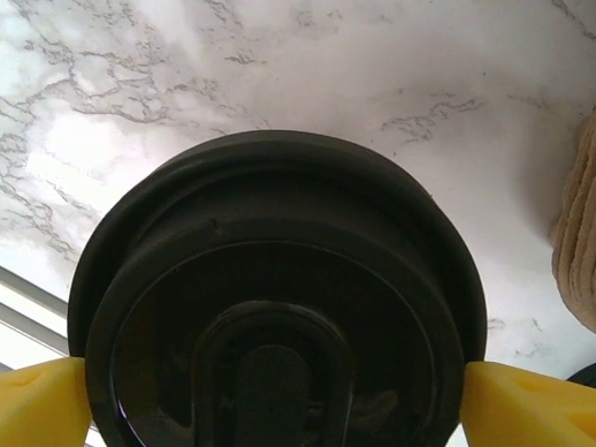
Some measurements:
**Question:** I want to know how far the takeout coffee seen at (274,319) is from the camera.
**Answer:** 8.1 cm

**Question:** What distance separates the spot at pixel (119,353) from the camera?
**Answer:** 8.6 cm

**Question:** Does the camera see the spot at pixel (235,311) at a greater distance than the spot at pixel (344,72)? (yes/no)
**Answer:** no

**Question:** Tell me if the marble table seen at (285,31) is nearer to the camera than 40 cm. (yes/no)
**Answer:** yes

**Question:** Give the depth of the spot at pixel (170,421) relative to the camera.
**Answer:** 9.2 cm

**Question:** Guess how far the spot at pixel (342,361) is from the lens.
**Answer:** 8.4 cm

**Question:** what is distance of the spot at pixel (180,196) to the camera
**Answer:** 8.7 cm

**Question:** camera to the spot at pixel (116,286) distance pls
**Answer:** 8.0 cm

